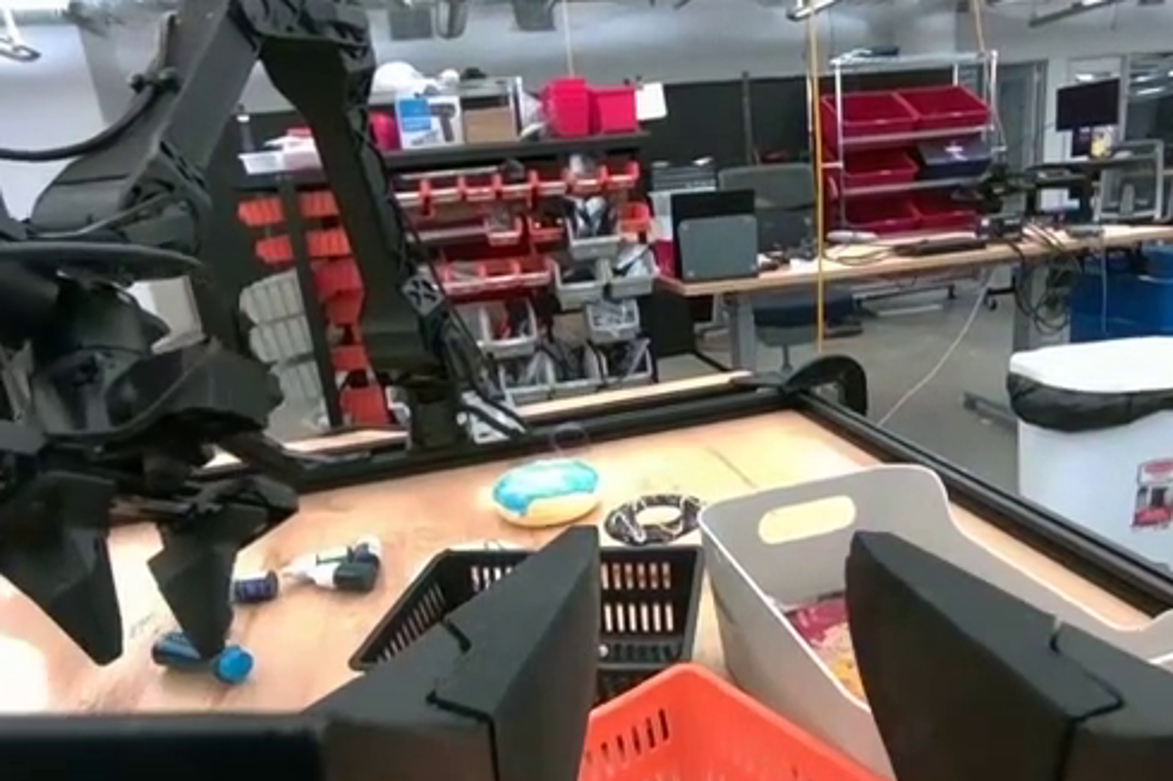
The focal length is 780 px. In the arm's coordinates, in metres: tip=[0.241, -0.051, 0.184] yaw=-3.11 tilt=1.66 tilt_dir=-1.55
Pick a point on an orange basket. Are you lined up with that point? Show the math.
Orange basket: pixel (702, 777)
Going straight down, the gripper lands: below the picture
Error right in the picture ≈ -0.005 m
Error up in the picture ≈ 0.151 m
Picture right, in the arm's axes = (cos(yaw), sin(yaw)) = (cos(-3.11), sin(-3.11)) = (-1.000, -0.032)
Picture up, in the arm's axes = (-sin(yaw), cos(yaw)) = (0.032, -1.000)
Move = error right × picture right + error up × picture up = -0.005 × (-1.000, -0.032) + 0.151 × (0.032, -1.000) = (0.010, -0.151) m
New position = tip + move = (0.241, -0.051) + (0.010, -0.151) = (0.251, -0.202) m
Distance to move = √(0.010² + (-0.151)²) = 0.151 m
Lined up (within 0.02 m)? 0.151 ≥ 0.02, so no
